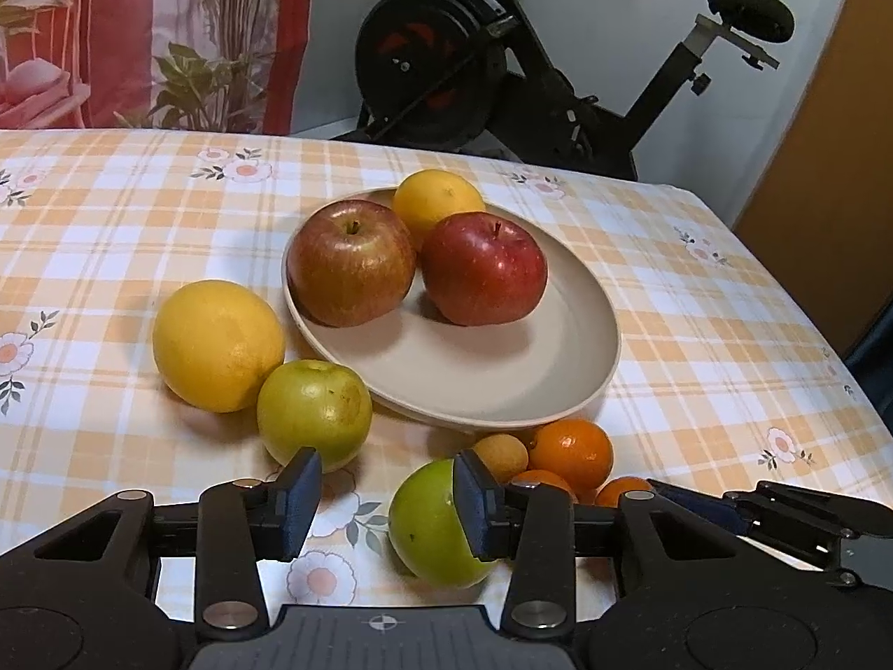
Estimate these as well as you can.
- Suppose the orange at 571,449 and the green apple at 311,401 swapped positions. From the camera's view, which side of the green apple at 311,401 would the orange at 571,449 sit on, right or left?
- left
- Suppose the green apple at 311,401 stays put and the deep red apple at 482,265 gets nudged away from it. Seen from the camera, does the deep red apple at 482,265 slide right or left?
- right
